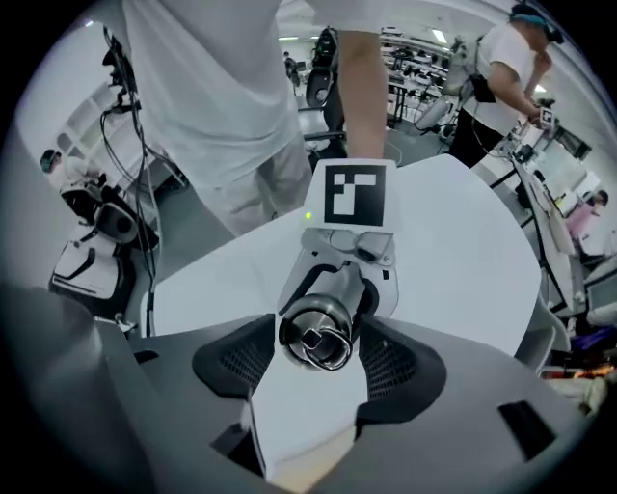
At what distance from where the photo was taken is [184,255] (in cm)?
119.5

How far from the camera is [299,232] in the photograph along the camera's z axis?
0.914 feet

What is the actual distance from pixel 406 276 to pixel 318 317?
0.21 m

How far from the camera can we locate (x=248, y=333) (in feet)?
0.21

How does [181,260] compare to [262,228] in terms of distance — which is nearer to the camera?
[262,228]

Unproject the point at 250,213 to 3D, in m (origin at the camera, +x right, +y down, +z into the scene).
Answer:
(-0.206, -0.104, 0.436)

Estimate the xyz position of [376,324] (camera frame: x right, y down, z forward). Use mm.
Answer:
(35, 44, 74)

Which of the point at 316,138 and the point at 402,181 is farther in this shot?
the point at 316,138

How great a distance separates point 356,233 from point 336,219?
20 millimetres

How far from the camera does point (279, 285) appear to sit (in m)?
0.24

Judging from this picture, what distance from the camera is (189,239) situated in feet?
4.14

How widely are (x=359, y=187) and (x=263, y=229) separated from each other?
0.23 m

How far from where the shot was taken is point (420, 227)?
26.9cm

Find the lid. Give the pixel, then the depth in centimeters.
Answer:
(316,335), 8.7 centimeters

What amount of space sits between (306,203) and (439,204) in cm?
36.4

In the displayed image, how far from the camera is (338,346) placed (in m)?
0.09

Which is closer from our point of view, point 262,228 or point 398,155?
point 262,228

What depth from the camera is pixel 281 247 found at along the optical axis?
268mm
